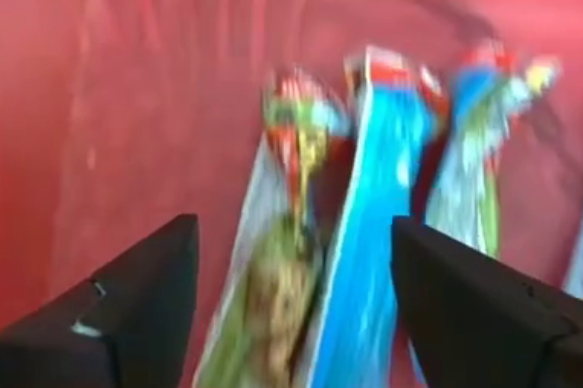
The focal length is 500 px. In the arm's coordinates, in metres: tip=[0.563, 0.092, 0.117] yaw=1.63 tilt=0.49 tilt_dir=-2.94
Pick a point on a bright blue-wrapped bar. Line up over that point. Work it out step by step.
Bright blue-wrapped bar: at (365, 251)
Going straight down, the gripper lands at: (294, 229)
Gap right in the picture ≈ 0.025 m
Gap up in the picture ≈ -0.007 m
Picture right, in the arm's axes = (cos(yaw), sin(yaw)) = (cos(1.63), sin(1.63)) = (-0.059, 0.998)
Picture up, in the arm's axes = (-sin(yaw), cos(yaw)) = (-0.998, -0.059)
Move = gap right · picture right + gap up · picture up = 0.025 · (-0.059, 0.998) + (-0.007) · (-0.998, -0.059) = (0.006, 0.025) m
New position = tip + move = (0.563, 0.092) + (0.006, 0.025) = (0.569, 0.117) m
Length of the move = √(0.006² + 0.025²) = 0.026 m
Lined up to begin with (within 0.02 m)? 0.026 ≥ 0.02, so no
